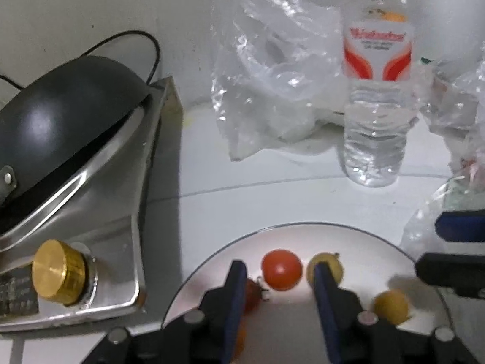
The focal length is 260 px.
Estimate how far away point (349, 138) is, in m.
0.222
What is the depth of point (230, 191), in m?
0.269
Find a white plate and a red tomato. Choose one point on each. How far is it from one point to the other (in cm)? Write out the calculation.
White plate: pixel (285, 361), depth ≈ 13.9 cm
Red tomato: pixel (280, 266), depth ≈ 16.4 cm
Gap in the image plane ≈ 5.7 cm
Depth gap = 16.4 - 13.9 = 2.5 cm
Distance = √(gap in the image plane² + depth gap²) = √(5.7² + 2.5²) = 6.2 cm
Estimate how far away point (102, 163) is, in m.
0.196
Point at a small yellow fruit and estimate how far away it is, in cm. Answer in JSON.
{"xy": [390, 304], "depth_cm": 13.2}
